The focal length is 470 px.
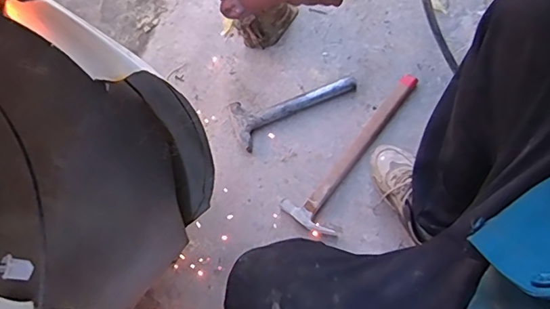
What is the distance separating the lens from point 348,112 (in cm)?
105.6

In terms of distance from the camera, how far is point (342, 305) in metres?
0.58

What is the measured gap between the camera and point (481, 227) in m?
0.38

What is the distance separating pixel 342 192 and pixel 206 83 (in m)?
0.43

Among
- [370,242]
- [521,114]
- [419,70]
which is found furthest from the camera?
[419,70]

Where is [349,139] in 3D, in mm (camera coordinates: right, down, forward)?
(161, -32, 1027)

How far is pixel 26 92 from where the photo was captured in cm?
56.7

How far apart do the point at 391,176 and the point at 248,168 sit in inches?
12.50

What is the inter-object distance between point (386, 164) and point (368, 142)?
0.08 metres

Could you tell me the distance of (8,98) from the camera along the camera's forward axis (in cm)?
55.3

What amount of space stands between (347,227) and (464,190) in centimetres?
28.9

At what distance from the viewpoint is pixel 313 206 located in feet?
3.23

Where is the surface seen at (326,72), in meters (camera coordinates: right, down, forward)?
(0.119, -0.190, 1.102)

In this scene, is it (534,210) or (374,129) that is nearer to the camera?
(534,210)

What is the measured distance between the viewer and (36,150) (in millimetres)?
582

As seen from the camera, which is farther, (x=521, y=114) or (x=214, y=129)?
(x=214, y=129)

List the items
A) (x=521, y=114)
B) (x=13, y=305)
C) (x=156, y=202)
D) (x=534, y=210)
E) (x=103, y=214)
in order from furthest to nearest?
(x=156, y=202) > (x=103, y=214) > (x=521, y=114) > (x=534, y=210) > (x=13, y=305)

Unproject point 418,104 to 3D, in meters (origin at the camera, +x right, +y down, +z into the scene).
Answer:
(0.310, -0.108, 1.025)

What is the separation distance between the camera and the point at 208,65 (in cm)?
117.4

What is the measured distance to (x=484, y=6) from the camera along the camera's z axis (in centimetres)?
107.3

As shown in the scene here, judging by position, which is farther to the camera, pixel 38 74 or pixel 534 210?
pixel 38 74

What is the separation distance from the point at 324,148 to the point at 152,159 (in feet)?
1.41

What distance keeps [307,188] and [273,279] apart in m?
0.42
